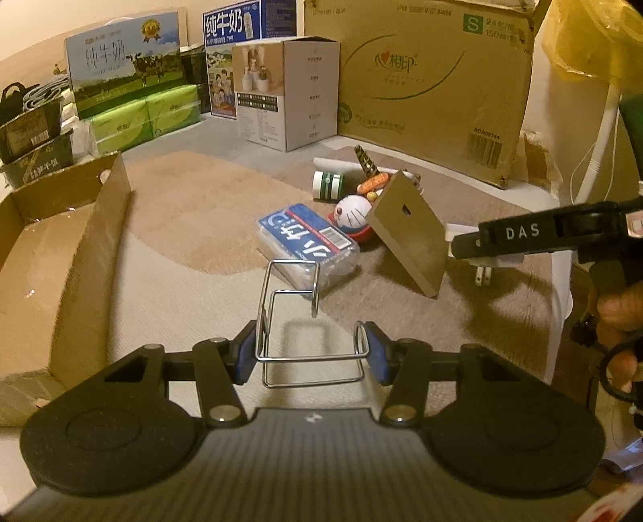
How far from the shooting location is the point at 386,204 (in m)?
0.23

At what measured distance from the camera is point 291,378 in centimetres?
18.0

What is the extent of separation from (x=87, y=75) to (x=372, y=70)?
0.57m

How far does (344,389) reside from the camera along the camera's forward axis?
0.17 metres

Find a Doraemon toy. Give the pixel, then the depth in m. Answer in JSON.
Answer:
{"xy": [353, 212], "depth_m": 0.263}

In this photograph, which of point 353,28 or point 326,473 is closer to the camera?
point 326,473

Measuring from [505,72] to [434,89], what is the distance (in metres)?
0.12

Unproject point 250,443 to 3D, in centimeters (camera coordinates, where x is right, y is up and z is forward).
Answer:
(-1.3, -3.8, 5.1)

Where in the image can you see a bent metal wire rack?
(293, 292)

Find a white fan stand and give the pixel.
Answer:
[594, 161]

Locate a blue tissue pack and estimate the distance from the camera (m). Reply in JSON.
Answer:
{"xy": [307, 237], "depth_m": 0.241}

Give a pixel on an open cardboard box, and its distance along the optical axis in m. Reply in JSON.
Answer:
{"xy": [60, 261], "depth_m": 0.249}

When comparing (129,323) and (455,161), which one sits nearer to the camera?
(129,323)

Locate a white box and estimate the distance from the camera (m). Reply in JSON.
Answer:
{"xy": [287, 92], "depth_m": 0.401}

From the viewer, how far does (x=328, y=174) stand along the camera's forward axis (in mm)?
331

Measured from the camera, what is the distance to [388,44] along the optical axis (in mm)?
373

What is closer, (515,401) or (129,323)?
(515,401)

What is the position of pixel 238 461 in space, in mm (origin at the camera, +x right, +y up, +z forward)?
(-14, -39, 45)

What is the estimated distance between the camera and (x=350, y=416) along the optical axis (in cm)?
6.0

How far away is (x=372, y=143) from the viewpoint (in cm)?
50.0

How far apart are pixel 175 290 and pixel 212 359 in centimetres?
17.0

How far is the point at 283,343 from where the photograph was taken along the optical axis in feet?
0.66

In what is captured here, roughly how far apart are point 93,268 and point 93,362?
8.1 cm
